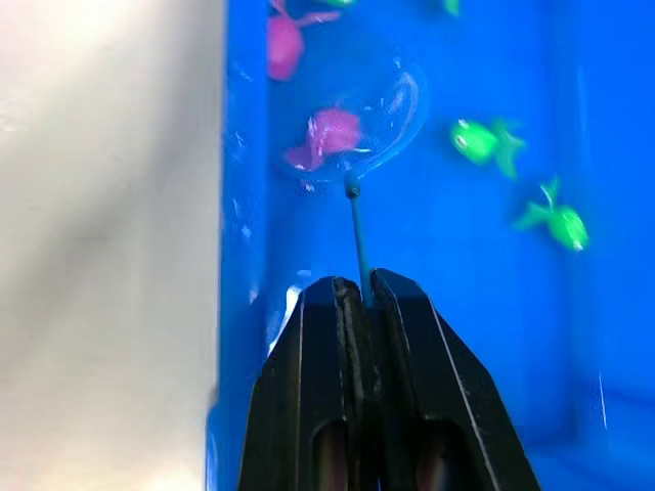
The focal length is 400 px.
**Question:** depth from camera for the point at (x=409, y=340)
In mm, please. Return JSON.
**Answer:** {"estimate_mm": 65}

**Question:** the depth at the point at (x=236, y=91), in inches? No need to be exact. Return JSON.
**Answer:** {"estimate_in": 5}

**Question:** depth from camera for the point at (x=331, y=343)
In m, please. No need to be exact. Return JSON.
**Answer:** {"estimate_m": 0.06}

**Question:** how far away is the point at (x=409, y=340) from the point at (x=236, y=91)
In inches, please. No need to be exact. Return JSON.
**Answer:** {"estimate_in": 3}

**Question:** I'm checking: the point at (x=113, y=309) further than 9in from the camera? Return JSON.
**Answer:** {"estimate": false}

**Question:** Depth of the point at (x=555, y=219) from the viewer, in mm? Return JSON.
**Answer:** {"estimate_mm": 183}

